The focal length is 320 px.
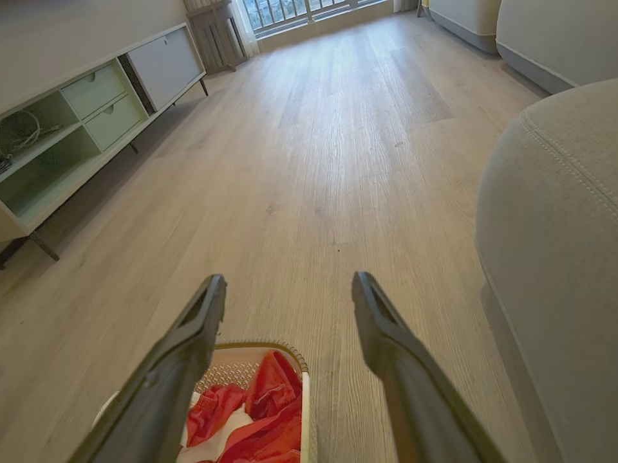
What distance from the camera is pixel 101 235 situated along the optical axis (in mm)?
1241

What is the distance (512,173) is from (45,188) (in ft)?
5.264

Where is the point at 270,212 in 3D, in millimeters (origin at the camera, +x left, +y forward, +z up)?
(128, 1035, 60)

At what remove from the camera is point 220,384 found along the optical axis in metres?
0.508

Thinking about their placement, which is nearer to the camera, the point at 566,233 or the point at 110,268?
the point at 566,233

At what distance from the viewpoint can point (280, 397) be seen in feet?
1.509

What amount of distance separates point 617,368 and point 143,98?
6.832 feet

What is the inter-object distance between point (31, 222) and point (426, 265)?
50.39 inches

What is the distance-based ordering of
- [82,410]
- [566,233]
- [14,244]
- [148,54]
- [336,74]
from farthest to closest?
[336,74], [148,54], [14,244], [82,410], [566,233]

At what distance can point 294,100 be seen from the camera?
1915mm

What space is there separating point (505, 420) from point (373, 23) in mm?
3528

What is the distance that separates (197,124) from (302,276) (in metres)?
1.699

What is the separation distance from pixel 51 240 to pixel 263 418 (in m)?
1.404

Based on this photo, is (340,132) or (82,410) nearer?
(82,410)

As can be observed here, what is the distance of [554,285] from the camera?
323 mm

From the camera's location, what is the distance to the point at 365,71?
196.3cm

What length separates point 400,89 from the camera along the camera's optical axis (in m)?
1.579

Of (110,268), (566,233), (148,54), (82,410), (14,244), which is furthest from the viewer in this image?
(148,54)

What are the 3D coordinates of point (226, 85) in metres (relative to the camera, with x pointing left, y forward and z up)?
(0.740, 2.806, 1.300)

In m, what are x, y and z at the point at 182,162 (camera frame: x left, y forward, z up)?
(0.659, 1.621, 0.358)

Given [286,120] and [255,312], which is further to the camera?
[286,120]

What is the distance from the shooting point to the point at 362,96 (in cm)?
165.1

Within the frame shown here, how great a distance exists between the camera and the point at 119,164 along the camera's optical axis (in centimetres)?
189.9
